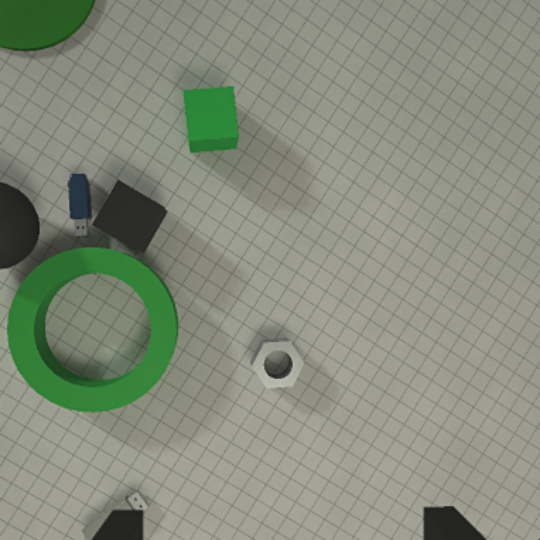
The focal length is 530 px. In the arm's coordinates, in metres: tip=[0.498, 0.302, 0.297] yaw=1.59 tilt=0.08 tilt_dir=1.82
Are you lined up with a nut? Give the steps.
Nut: pixel (287, 373)
Spot straight below the gripper: (236, 370)
Gap right in the picture ≈ 0.036 m
Gap up in the picture ≈ -0.001 m
Picture right, in the arm's axes = (cos(yaw), sin(yaw)) = (cos(1.59), sin(1.59)) = (-0.019, 1.000)
Picture up, in the arm's axes = (-sin(yaw), cos(yaw)) = (-1.000, -0.019)
Move = gap right × picture right + gap up × picture up = 0.036 × (-0.019, 1.000) + (-0.001) × (-1.000, -0.019) = (0.000, 0.036) m
Target = tip + move = (0.498, 0.302) + (0.000, 0.036) = (0.498, 0.338) m
Length of the move = √(0.000² + 0.036²) = 0.036 m
Lined up (within 0.02 m)? 0.036 ≥ 0.02, so no
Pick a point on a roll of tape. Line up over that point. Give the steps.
Roll of tape: pixel (36, 341)
Spot straight below the gripper: (236, 370)
Gap right in the picture ≈ -0.134 m
Gap up in the picture ≈ 0.027 m
Picture right, in the arm's axes = (cos(yaw), sin(yaw)) = (cos(1.59), sin(1.59)) = (-0.019, 1.000)
Picture up, in the arm's axes = (-sin(yaw), cos(yaw)) = (-1.000, -0.019)
Move = gap right × picture right + gap up × picture up = -0.134 × (-0.019, 1.000) + 0.027 × (-1.000, -0.019) = (-0.024, -0.135) m
Target = tip + move = (0.498, 0.302) + (-0.024, -0.135) = (0.474, 0.167) m
Length of the move = √((-0.024)² + (-0.135)²) = 0.137 m
Lined up already (within 0.02 m)? 0.137 ≥ 0.02, so no
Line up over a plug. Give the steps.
Plug: pixel (123, 502)
Spot straight below the gripper: (236, 370)
Gap right in the picture ≈ -0.080 m
Gap up in the picture ≈ -0.089 m
Picture right, in the arm's axes = (cos(yaw), sin(yaw)) = (cos(1.59), sin(1.59)) = (-0.019, 1.000)
Picture up, in the arm's axes = (-sin(yaw), cos(yaw)) = (-1.000, -0.019)
Move = gap right × picture right + gap up × picture up = -0.080 × (-0.019, 1.000) + (-0.089) × (-1.000, -0.019) = (0.091, -0.078) m
Target = tip + move = (0.498, 0.302) + (0.091, -0.078) = (0.589, 0.224) m
Length of the move = √(0.091² + (-0.078)²) = 0.120 m
Lined up already (within 0.02 m)? 0.120 ≥ 0.02, so no
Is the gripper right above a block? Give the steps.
Block: pixel (130, 216)
Spot straight below the gripper: (236, 370)
Gap right in the picture ≈ -0.069 m
Gap up in the picture ≈ 0.107 m
Picture right, in the arm's axes = (cos(yaw), sin(yaw)) = (cos(1.59), sin(1.59)) = (-0.019, 1.000)
Picture up, in the arm's axes = (-sin(yaw), cos(yaw)) = (-1.000, -0.019)
Move = gap right × picture right + gap up × picture up = -0.069 × (-0.019, 1.000) + 0.107 × (-1.000, -0.019) = (-0.106, -0.071) m
Target = tip + move = (0.498, 0.302) + (-0.106, -0.071) = (0.392, 0.231) m
Length of the move = √((-0.106)² + (-0.071)²) = 0.128 m
Lined up (within 0.02 m)? 0.128 ≥ 0.02, so no
